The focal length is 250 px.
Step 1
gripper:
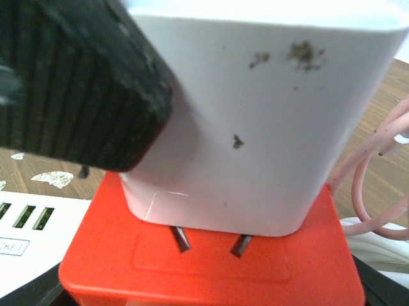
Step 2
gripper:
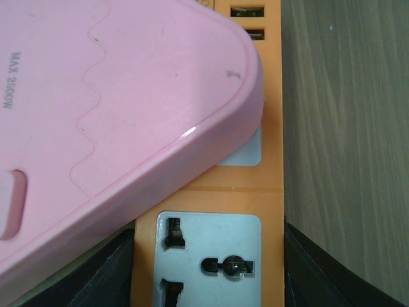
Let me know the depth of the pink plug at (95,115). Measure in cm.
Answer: 6.1 centimetres
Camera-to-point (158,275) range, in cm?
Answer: 7.9 centimetres
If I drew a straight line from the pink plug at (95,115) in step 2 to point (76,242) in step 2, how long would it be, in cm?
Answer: 3.3 centimetres
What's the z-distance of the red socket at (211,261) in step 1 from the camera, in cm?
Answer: 4.7 centimetres
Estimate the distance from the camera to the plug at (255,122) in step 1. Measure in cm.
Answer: 3.4 centimetres
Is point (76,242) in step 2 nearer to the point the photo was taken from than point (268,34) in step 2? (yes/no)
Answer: yes
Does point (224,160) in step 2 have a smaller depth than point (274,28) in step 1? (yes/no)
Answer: no
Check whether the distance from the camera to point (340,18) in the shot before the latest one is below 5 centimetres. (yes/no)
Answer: yes
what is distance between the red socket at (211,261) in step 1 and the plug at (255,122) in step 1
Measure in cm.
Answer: 2.9 centimetres
